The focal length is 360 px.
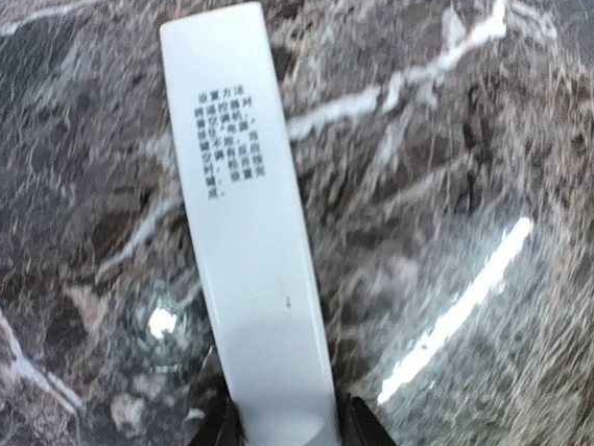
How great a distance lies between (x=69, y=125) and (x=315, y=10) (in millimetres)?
79

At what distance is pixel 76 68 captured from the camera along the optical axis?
0.288 ft

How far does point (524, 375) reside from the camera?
0.097m

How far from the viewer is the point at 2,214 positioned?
8.9 centimetres

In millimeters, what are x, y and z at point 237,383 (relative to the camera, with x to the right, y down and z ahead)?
(-16, 43, 88)

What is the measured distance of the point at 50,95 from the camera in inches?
3.45

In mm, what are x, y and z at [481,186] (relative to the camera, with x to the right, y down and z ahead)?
(53, -11, 94)

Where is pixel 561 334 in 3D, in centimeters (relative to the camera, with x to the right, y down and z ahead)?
(9.2, 3.8, 9.7)

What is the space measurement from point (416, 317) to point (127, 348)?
0.273 feet

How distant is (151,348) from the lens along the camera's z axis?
0.092 metres

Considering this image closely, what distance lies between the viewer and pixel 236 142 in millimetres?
86

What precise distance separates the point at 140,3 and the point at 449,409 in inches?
6.25

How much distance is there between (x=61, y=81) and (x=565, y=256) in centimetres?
17.1

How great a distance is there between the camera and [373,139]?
92mm

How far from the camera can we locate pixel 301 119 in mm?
91

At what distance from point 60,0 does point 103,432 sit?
0.147 meters

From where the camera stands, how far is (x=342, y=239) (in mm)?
93

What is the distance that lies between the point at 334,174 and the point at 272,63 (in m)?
0.033
